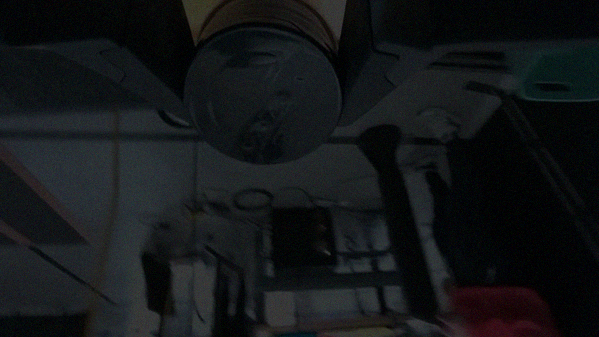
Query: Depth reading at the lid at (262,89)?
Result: 0.3ft
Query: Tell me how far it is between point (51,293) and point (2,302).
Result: 2.3ft
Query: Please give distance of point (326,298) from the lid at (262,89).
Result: 9.7ft
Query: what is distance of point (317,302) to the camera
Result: 9.4ft
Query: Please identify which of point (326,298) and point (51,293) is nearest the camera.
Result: Point (326,298)
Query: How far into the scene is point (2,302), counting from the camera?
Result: 12.4ft
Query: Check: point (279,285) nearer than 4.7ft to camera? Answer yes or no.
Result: No
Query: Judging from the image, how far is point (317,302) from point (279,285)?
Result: 2.5ft
